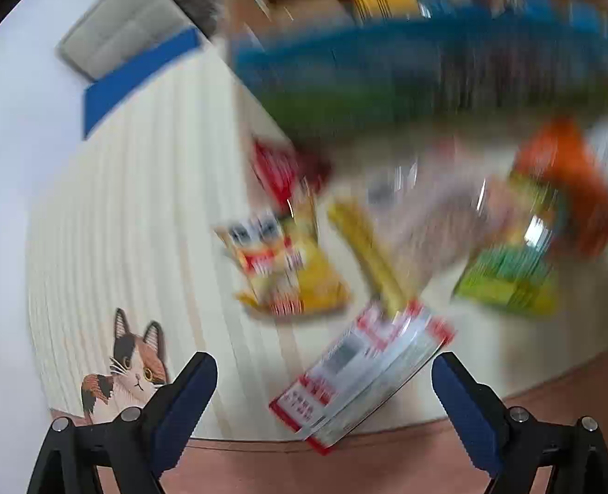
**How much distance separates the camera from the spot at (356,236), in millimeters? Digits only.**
194

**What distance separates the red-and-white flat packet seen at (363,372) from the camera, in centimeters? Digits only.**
18.6

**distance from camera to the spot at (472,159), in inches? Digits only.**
7.0

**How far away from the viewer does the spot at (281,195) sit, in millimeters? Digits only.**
199

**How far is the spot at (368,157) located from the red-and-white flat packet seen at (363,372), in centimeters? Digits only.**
15.8

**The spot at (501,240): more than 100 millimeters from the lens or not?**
yes

